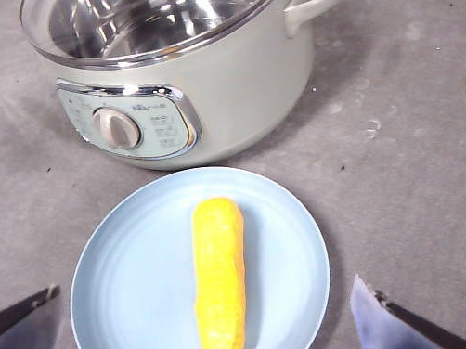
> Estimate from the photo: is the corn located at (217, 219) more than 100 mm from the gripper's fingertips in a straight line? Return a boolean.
true
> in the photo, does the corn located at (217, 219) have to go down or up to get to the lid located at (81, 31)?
up
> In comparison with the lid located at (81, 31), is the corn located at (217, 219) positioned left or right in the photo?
right
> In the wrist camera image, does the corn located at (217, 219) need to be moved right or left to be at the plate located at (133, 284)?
left
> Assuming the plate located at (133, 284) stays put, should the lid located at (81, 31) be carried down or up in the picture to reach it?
down
